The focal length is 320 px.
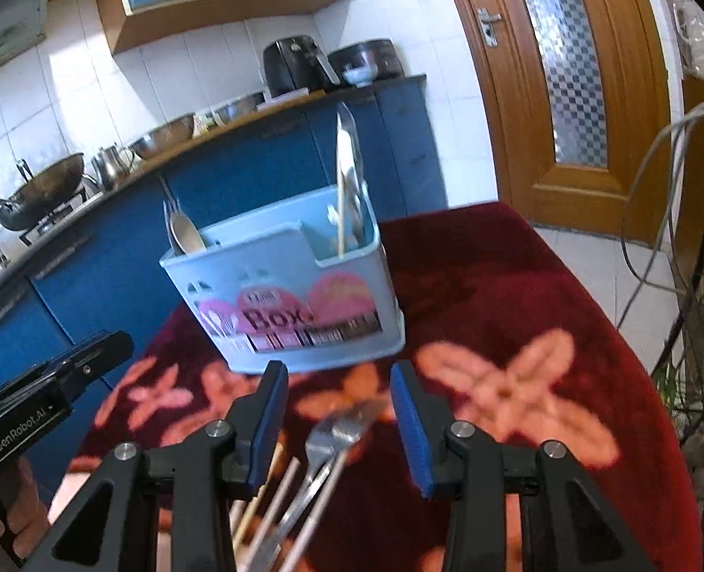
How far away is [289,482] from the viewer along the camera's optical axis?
19.4 cm

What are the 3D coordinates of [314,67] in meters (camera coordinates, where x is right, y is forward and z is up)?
(-0.136, 1.031, 0.849)

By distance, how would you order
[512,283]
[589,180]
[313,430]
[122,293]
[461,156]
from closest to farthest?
[313,430], [512,283], [122,293], [589,180], [461,156]

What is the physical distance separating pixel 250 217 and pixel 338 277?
0.374 ft

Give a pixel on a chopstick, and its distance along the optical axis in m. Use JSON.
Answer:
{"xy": [341, 217], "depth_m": 0.260}

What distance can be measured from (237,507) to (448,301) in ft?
0.89

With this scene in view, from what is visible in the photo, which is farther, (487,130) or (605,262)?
(487,130)

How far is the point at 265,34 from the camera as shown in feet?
3.83

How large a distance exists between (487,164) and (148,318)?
1.51 m

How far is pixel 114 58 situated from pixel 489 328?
4.669 feet

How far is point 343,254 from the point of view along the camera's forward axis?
264mm

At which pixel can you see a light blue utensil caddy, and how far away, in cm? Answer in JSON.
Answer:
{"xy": [294, 290], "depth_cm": 24.8}

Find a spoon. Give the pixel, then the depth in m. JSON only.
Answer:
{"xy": [186, 233], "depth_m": 0.283}

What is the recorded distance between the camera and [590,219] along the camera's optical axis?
1.17m

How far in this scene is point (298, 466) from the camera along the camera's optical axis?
20.5 centimetres

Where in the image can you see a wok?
[38, 186]

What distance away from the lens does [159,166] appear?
586mm

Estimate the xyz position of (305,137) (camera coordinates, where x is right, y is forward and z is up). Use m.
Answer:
(-0.137, 0.890, 0.449)

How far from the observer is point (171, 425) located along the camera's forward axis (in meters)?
0.26

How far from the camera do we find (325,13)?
1.29m

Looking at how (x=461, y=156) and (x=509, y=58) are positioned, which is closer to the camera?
(x=509, y=58)
